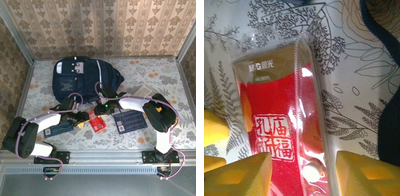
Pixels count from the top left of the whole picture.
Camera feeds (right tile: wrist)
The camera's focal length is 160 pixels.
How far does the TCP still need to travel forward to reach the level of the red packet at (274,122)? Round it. Close to 1 inch.
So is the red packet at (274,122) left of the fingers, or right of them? Left, as far as I can tell.
